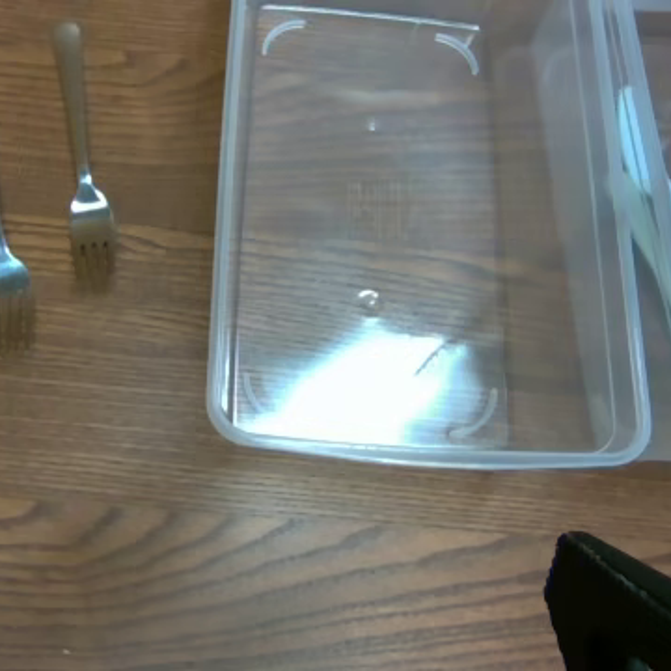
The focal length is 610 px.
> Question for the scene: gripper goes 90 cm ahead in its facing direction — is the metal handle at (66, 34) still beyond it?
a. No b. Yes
a
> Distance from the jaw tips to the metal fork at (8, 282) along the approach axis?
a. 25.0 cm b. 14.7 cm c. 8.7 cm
a
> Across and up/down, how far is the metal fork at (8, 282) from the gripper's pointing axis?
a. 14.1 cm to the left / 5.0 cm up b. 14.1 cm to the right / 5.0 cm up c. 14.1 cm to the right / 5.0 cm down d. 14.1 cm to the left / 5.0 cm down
d
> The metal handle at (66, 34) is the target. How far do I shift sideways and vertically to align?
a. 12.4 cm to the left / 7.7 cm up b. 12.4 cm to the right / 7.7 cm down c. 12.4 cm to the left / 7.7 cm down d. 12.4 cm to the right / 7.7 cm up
a
